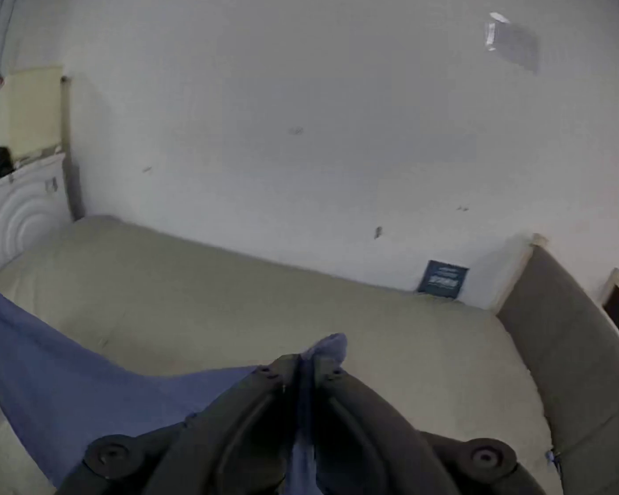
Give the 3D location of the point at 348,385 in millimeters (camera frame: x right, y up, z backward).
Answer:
(14, -49, -80)

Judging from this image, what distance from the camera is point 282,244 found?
939mm

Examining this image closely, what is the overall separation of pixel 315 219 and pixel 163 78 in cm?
82.3

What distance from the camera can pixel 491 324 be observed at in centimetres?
72.9

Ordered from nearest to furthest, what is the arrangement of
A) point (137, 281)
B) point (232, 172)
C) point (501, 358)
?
point (501, 358) < point (137, 281) < point (232, 172)

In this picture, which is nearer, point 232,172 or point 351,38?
point 351,38

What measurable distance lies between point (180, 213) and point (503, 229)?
4.217 feet

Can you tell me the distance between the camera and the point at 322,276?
90.1cm

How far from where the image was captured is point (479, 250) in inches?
31.96

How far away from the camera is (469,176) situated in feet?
2.33

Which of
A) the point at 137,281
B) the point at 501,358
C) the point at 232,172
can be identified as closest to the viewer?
the point at 501,358

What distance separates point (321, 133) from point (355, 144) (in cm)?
11.4

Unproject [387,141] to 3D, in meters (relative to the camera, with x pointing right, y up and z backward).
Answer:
(0.245, 0.332, -0.720)

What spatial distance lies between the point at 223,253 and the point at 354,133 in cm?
64.9

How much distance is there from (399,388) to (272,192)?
0.72m

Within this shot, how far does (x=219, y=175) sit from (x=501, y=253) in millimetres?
1120

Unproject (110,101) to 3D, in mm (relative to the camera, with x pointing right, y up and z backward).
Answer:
(-909, 672, -777)

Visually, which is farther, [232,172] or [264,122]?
[232,172]

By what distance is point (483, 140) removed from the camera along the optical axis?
0.65 meters

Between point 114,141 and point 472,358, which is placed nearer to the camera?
point 472,358

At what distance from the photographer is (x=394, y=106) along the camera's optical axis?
66.4 centimetres

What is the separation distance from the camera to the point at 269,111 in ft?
2.41

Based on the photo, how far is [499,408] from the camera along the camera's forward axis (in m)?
0.42
